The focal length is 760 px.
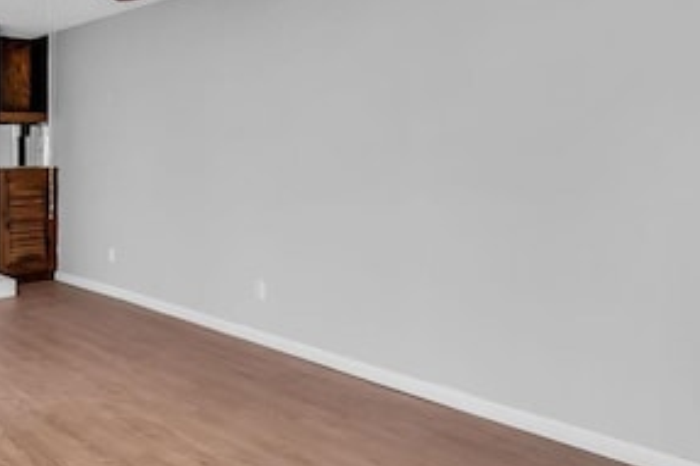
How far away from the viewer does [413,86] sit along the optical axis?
405cm

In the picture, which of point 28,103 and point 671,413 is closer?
point 671,413

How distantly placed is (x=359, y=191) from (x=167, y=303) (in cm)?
229

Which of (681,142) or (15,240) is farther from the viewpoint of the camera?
(15,240)

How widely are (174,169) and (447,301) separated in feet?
8.77

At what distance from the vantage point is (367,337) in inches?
176

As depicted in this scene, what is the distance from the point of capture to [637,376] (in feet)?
11.0

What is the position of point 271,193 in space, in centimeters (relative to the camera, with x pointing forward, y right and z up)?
(496, -52, 27)

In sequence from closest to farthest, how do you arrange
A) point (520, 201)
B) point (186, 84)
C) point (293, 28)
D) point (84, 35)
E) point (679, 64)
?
point (679, 64), point (520, 201), point (293, 28), point (186, 84), point (84, 35)

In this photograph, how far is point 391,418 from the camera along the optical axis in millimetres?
3913

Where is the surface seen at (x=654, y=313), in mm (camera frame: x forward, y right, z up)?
(3291, 1235, -310)

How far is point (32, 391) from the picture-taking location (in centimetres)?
418

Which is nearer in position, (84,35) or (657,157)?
(657,157)

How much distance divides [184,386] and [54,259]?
12.0 ft

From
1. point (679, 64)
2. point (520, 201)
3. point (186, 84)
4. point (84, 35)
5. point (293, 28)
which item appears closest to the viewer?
point (679, 64)

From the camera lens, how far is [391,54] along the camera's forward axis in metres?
4.14

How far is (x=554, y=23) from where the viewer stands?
345cm

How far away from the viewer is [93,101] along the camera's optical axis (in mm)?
6617

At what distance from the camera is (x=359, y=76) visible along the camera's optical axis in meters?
4.32

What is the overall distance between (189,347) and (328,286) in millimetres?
1118

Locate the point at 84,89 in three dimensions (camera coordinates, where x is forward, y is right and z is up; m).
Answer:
(6.74, -2.48, 1.34)

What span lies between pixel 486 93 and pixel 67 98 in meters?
4.78

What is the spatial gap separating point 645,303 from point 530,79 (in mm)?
1095
